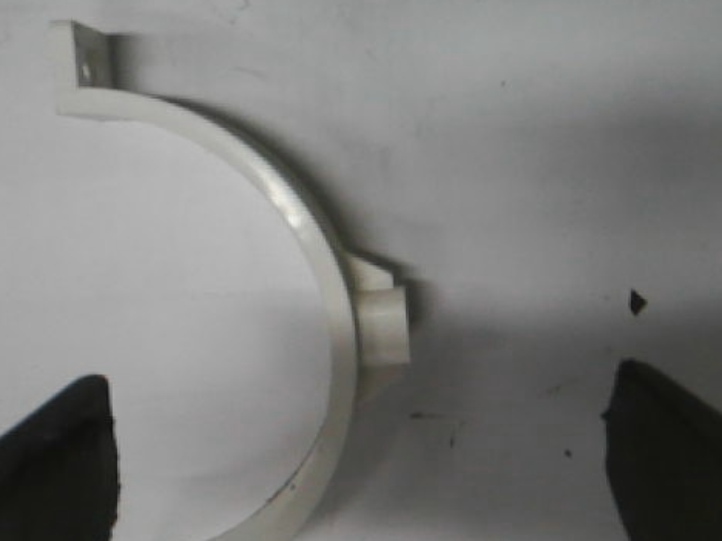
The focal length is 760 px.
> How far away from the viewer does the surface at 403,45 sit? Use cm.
about 18.4 centimeters
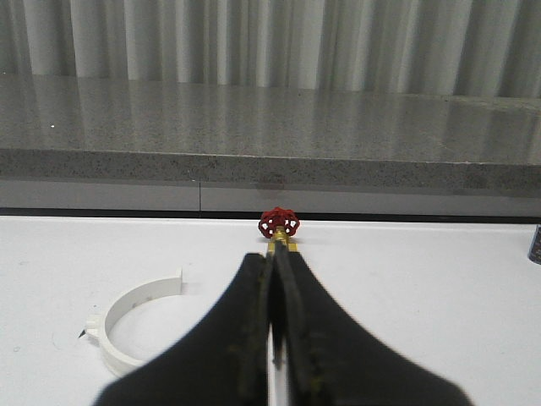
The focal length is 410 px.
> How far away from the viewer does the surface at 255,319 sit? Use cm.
about 8.3 centimeters
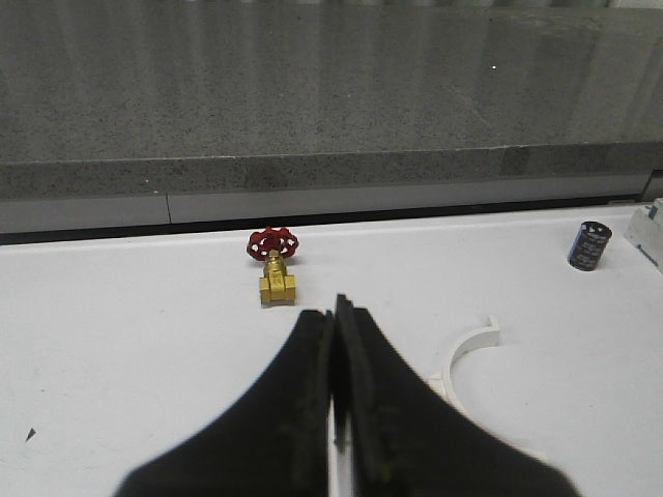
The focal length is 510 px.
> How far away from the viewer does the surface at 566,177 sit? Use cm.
about 60.2 centimeters
